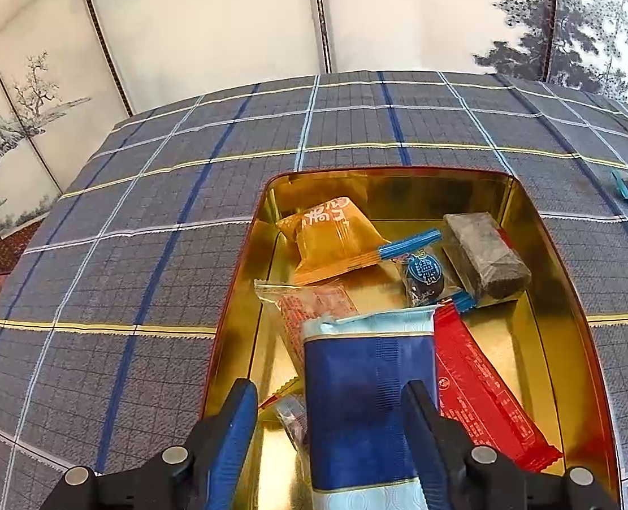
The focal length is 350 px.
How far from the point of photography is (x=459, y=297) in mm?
195

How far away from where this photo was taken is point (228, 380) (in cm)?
15.8

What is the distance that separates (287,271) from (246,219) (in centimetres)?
7.5

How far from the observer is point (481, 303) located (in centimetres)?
19.1

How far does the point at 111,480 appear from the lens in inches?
2.43

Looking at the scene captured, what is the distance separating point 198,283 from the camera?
0.247 metres

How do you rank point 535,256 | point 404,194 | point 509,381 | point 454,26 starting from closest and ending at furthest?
1. point 509,381
2. point 535,256
3. point 404,194
4. point 454,26

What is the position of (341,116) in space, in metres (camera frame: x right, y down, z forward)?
(0.032, -0.174, 0.411)

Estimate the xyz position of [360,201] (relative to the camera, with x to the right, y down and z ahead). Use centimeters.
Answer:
(3.4, -3.9, 25.0)

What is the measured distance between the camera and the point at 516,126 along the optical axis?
1.205ft

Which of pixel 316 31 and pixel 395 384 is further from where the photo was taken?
pixel 316 31

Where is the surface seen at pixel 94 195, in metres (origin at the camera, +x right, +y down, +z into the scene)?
(-0.288, -0.087, 0.390)

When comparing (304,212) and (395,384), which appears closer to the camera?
(395,384)

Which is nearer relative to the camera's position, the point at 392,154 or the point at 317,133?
the point at 392,154

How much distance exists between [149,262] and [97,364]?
3.87 inches

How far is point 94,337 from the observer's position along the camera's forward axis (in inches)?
8.92

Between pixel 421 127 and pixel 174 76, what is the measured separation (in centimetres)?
61.4

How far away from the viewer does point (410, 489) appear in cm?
10.6

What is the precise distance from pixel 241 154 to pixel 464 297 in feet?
0.937

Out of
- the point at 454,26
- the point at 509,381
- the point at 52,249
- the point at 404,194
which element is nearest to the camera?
the point at 509,381

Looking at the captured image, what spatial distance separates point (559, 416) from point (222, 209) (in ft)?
0.993

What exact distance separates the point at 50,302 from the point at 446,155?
417 mm

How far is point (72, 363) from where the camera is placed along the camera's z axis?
0.700ft
